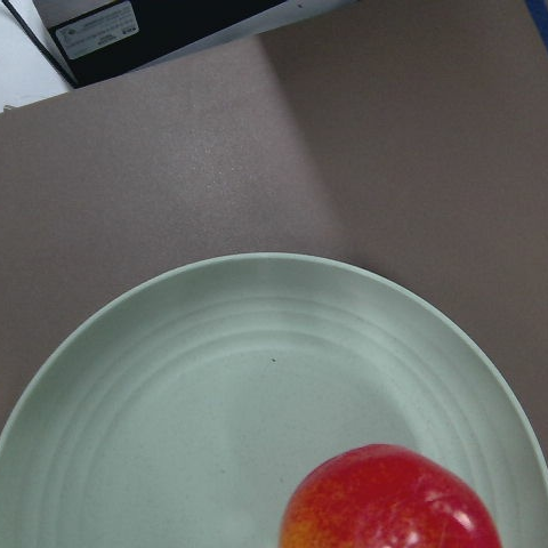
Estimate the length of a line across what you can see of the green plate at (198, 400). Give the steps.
True size ≈ 20.6 cm
Opposite edges: (19, 400), (516, 400)
Size in pixels = 516 − 19 = 497 px
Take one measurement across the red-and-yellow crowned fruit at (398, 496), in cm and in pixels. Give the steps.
True size ≈ 6.4 cm
Opposite edges: (292, 496), (477, 496)
Size in pixels = 477 − 292 = 185 px
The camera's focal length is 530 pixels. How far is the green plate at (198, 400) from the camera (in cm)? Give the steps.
Depth = focal length × true size / size in pixels = 530 × 20.6 / 497 = 22.0 cm
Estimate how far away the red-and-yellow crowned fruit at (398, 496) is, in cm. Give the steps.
Depth = focal length × true size / size in pixels = 530 × 6.4 / 185 = 18.3 cm
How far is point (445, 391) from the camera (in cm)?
23.8
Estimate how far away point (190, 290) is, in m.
0.237
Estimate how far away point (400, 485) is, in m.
0.171
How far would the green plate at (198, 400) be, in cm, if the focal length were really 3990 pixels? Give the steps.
Depth = focal length × true size / size in pixels = 3990 × 20.6 / 497 = 165.4 cm
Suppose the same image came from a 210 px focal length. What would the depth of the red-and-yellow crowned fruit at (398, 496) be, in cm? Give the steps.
Depth = focal length × true size / size in pixels = 210 × 6.4 / 185 = 7.3 cm
